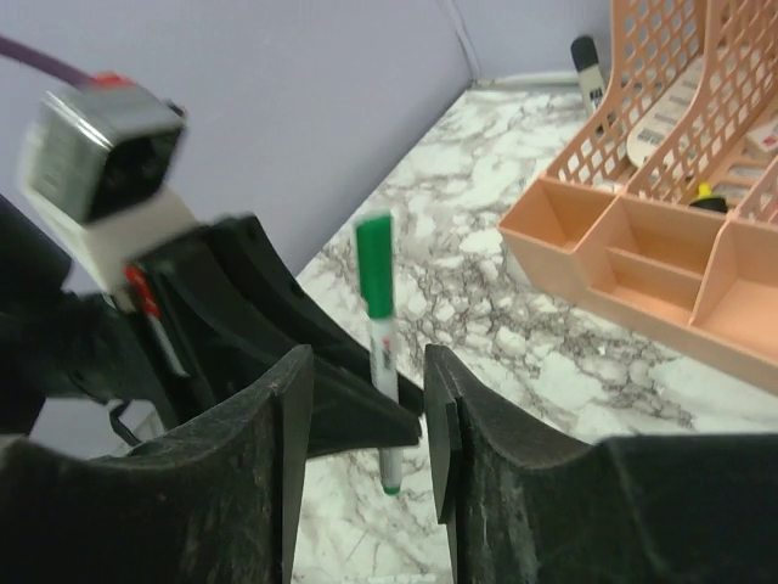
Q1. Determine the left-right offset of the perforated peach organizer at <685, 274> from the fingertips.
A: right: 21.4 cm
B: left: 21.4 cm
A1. A

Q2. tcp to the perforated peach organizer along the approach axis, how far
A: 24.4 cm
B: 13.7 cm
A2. B

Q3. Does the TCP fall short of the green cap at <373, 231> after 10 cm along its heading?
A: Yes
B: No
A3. B

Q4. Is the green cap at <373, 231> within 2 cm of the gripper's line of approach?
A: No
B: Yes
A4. B

